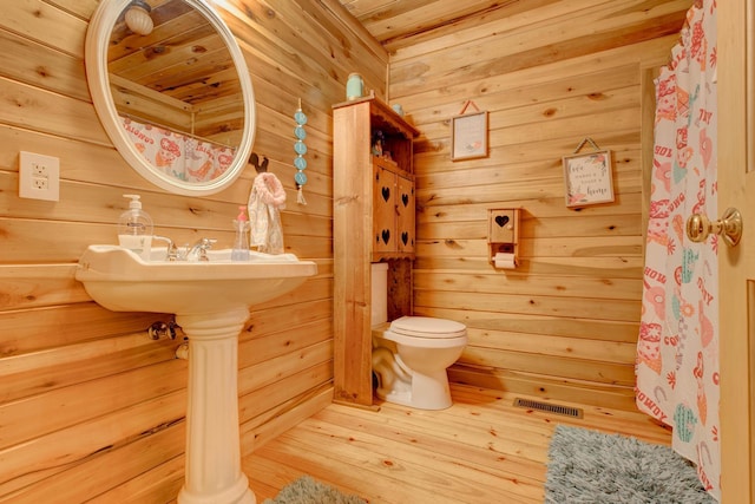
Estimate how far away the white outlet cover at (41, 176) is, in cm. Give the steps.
Endpoints: (39, 153), (39, 200)
Physical size ≈ 12.2 cm
Apparent size = 200 − 153 = 47 px
Focal length ≈ 370 px
Depth = focal length × physical size ÷ apparent size = 370 × 12.2 ÷ 47 = 96.0 cm
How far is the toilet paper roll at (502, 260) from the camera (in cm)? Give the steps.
Endpoints: (493, 260), (515, 260)
Physical size ≈ 13.6 cm
Apparent size = 515 − 493 = 22 px
Depth = focal length × physical size ÷ apparent size = 370 × 13.6 ÷ 22 = 228.7 cm
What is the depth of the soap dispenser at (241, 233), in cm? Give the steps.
Endpoints: (240, 206), (240, 261)
Physical size ≈ 20.6 cm
Apparent size = 261 − 206 = 55 px
Depth = focal length × physical size ÷ apparent size = 370 × 20.6 ÷ 55 = 138.6 cm
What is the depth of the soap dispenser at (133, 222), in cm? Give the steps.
Endpoints: (138, 195), (134, 252)
Physical size ≈ 17.6 cm
Apparent size = √((138 − 134)² + (252 − 195)²) = 57 px
Depth = focal length × physical size ÷ apparent size = 370 × 17.6 ÷ 57 = 114.2 cm
